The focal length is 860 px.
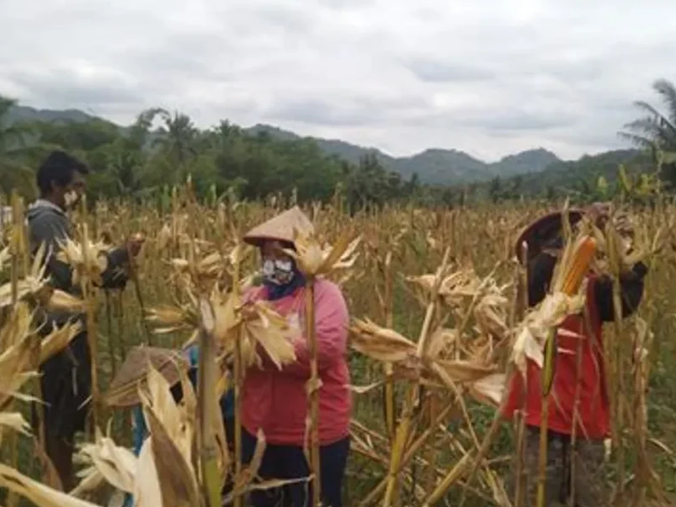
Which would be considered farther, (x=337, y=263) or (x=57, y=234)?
(x=57, y=234)

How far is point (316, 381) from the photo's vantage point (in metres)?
1.39

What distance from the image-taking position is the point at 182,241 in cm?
333

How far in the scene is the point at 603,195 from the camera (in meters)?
5.32

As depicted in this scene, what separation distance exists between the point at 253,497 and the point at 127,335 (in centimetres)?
353

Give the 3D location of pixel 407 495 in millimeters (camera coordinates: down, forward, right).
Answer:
(700, 2482, 202)

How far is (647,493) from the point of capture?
3.32 m

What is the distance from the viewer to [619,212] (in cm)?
225

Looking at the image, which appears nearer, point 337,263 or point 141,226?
point 337,263

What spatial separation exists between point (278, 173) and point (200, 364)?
39914mm

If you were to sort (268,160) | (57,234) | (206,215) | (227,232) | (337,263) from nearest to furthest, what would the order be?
1. (337,263)
2. (57,234)
3. (227,232)
4. (206,215)
5. (268,160)

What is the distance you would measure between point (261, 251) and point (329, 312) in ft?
1.07

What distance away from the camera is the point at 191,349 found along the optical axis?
7.28ft

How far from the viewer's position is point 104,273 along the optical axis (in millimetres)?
2619

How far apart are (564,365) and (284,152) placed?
43.4 meters

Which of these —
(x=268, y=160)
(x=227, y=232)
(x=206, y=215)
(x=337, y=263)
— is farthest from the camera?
(x=268, y=160)

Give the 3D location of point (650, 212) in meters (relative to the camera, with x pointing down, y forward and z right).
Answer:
(-0.28, 5.81, 2.13)

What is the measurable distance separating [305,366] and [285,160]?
4067 centimetres

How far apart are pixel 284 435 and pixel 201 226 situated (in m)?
1.85

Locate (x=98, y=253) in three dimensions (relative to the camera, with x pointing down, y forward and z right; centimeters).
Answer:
(0, 205, -57)

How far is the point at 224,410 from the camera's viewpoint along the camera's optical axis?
2.58 m

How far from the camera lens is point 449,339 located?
1.40 meters

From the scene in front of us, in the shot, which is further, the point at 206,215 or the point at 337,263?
the point at 206,215
